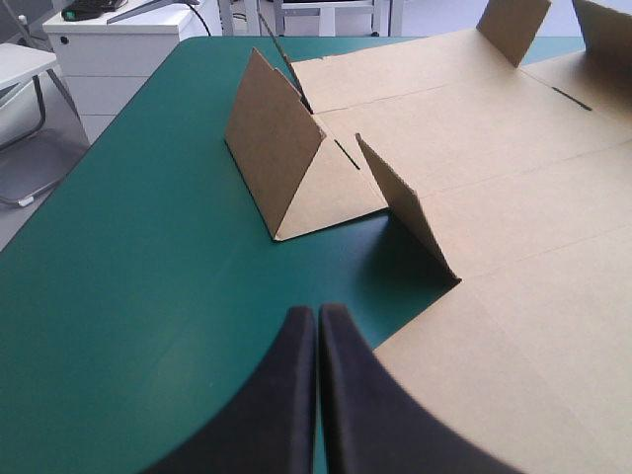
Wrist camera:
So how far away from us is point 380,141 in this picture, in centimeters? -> About 51.0 cm.
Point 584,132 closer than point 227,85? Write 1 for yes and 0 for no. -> 1
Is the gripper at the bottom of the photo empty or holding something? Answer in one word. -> Empty
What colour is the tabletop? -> The tabletop is dark green.
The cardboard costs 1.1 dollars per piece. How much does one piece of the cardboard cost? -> 1.1 dollars
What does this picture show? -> Brown cardboard with some flaps sticking up lies on a green tabletop, with dark gripper fingers in the foreground.
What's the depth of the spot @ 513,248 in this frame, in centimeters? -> About 38.3 cm.
